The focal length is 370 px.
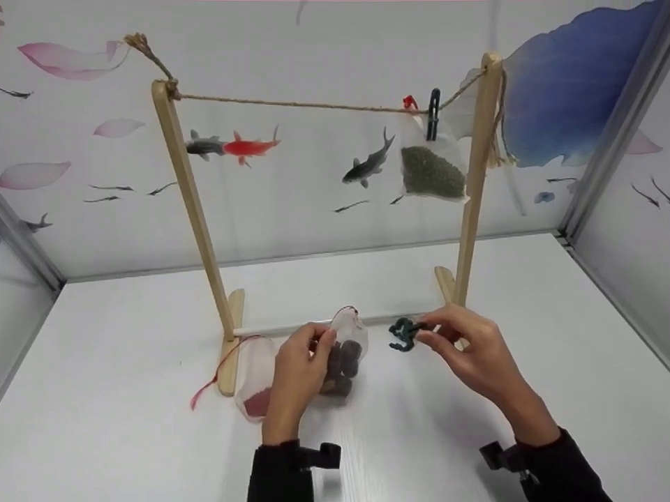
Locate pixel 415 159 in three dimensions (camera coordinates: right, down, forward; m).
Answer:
(0.099, -0.112, 0.459)

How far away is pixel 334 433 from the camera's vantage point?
55.8 centimetres

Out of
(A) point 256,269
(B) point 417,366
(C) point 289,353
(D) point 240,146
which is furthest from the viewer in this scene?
(A) point 256,269

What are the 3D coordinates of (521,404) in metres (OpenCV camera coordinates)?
(0.207, 0.171, 0.420)

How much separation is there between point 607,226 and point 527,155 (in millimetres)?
237

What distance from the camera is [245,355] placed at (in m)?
0.66

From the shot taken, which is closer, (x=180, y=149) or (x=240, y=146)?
(x=180, y=149)

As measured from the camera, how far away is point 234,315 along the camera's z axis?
2.347ft

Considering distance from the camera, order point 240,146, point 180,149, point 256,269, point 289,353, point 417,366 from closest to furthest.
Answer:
point 180,149 < point 289,353 < point 417,366 < point 240,146 < point 256,269

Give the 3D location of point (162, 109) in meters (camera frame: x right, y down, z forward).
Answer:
(-0.170, -0.139, 0.358)

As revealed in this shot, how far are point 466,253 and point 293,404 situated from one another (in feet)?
1.11

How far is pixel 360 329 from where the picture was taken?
0.55 metres

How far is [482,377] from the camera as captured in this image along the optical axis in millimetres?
430

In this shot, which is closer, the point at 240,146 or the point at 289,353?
the point at 289,353

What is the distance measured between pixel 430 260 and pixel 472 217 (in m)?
0.32

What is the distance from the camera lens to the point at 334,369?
1.852 feet

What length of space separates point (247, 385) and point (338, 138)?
478 millimetres

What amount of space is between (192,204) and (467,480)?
51.5cm

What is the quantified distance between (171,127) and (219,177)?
359 millimetres

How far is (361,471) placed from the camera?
0.52m

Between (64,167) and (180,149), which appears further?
(64,167)

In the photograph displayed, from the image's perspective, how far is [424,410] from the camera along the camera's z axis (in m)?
0.58

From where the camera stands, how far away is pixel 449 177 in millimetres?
450
